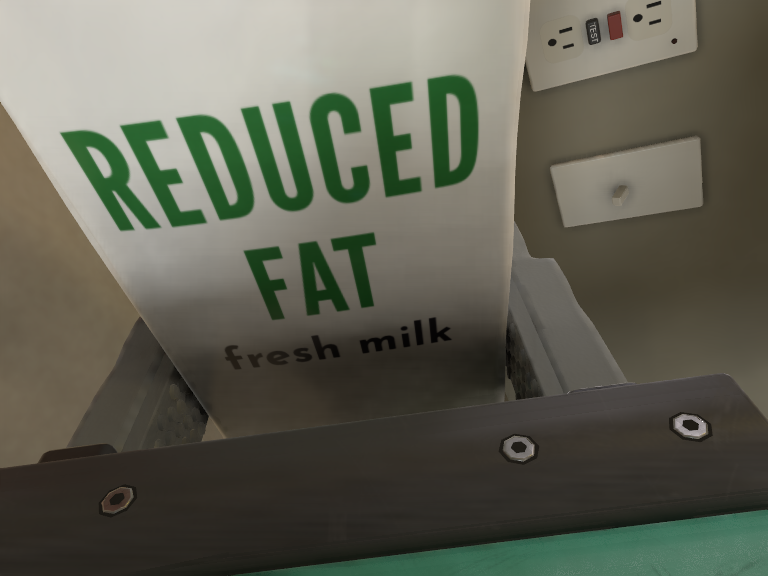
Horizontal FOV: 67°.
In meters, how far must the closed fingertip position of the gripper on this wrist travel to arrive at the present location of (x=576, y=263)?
0.479

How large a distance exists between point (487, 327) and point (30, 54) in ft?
0.267

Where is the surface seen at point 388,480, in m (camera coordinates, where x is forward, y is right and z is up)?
(0.070, 0.001, -0.023)

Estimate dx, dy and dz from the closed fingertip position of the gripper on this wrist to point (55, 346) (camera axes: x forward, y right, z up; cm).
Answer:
(4.2, -10.8, -2.8)

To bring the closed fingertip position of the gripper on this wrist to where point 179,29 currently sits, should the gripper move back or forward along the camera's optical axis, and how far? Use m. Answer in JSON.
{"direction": "back", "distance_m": 0.100}

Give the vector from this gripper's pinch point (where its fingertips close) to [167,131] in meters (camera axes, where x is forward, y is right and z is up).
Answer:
(-0.091, -0.018, 0.012)

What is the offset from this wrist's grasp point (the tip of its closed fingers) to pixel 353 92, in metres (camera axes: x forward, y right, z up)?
(-0.093, 0.005, 0.017)

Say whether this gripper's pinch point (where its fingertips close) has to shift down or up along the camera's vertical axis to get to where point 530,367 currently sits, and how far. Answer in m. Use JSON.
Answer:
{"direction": "down", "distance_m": 0.022}

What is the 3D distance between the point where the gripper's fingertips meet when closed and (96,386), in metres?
0.122

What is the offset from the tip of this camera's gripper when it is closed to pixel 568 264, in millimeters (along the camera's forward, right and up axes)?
(435, 199, 17)

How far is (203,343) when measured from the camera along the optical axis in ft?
0.347

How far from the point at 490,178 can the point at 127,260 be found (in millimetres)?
57

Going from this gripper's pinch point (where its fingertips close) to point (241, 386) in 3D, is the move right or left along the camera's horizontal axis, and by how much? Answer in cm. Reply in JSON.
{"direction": "left", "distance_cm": 2.0}

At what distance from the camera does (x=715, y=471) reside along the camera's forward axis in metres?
0.065

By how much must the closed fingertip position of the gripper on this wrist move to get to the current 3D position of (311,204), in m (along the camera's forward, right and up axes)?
(-0.081, -0.001, 0.005)

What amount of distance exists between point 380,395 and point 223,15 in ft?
0.266

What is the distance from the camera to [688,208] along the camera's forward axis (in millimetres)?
517

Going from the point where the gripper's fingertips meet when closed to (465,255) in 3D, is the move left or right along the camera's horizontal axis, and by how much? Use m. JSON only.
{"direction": "right", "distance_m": 0.022}

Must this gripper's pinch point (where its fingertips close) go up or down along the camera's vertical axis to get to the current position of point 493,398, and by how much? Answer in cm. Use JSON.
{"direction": "down", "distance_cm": 3.2}

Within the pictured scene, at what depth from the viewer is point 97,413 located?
0.352ft
